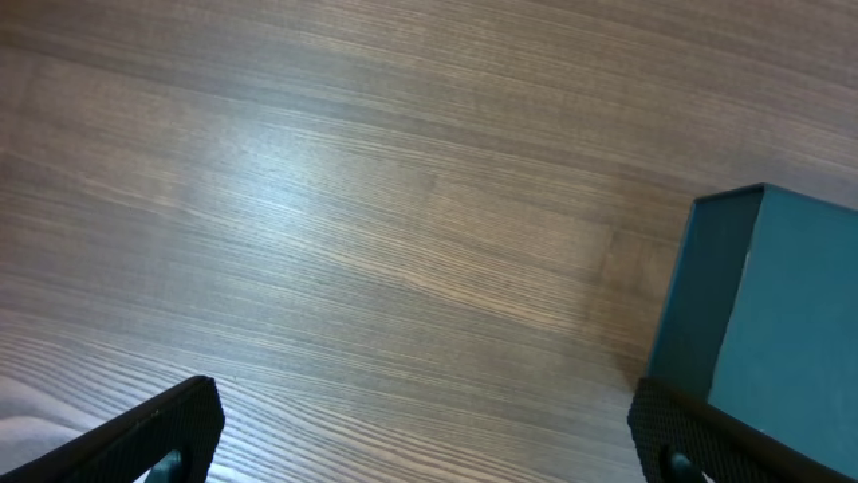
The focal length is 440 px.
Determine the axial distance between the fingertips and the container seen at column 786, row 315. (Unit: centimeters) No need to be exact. 18 centimeters
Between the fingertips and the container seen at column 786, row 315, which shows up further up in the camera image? the container seen at column 786, row 315
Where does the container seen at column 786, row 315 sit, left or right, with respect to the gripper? right
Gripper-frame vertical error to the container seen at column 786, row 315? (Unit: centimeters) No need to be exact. 11 centimeters down
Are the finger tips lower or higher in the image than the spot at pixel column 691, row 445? higher
